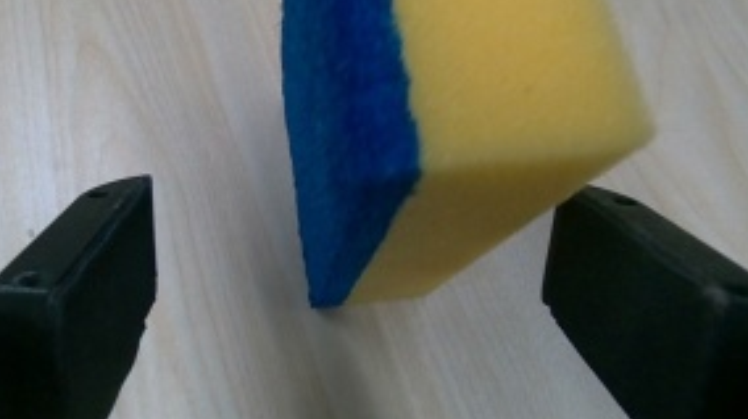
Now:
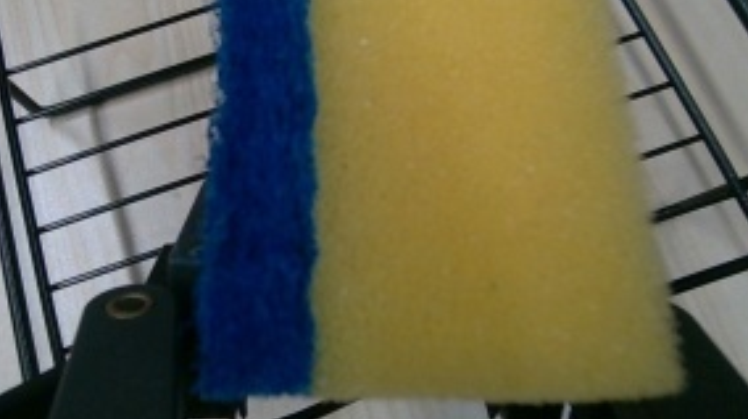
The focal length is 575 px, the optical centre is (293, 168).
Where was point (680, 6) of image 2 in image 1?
out of view
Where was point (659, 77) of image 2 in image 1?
out of view
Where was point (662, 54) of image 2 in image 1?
out of view
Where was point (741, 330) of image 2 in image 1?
out of view
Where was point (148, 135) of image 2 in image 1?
out of view
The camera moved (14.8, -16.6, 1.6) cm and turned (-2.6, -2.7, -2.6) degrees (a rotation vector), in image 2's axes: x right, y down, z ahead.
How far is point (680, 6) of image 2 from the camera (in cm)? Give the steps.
Same point in image 1: out of view, so can't triangulate
Depth by eye ≈ 21.6 cm
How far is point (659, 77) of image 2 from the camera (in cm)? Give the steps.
Same point in image 1: out of view, so can't triangulate
Depth by eye ≈ 20.6 cm
